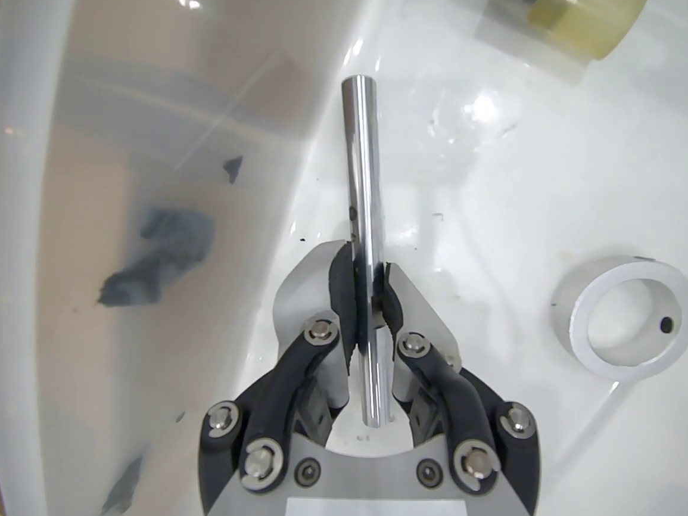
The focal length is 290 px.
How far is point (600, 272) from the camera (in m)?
0.109
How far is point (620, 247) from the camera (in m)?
0.106
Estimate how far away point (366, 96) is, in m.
0.106
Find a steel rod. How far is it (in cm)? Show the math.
Location: (360, 179)
Endpoints: (358, 75), (379, 426)
Size in pixels = √((379 − 358)² + (426 − 75)²) = 352 px
Physical size ≈ 14.9 cm
Distance from the camera = focal length × physical size ÷ size in pixels = 290 × 14.9 ÷ 352 = 12.3 cm
